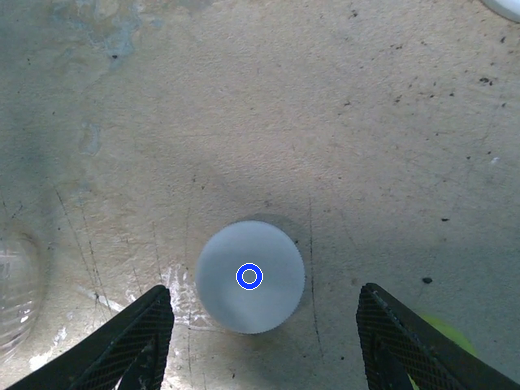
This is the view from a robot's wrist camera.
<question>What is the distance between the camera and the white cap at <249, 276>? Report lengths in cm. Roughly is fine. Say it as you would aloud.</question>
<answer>Eleven centimetres</answer>
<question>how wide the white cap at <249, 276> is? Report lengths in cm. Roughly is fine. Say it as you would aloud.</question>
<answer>Four centimetres</answer>
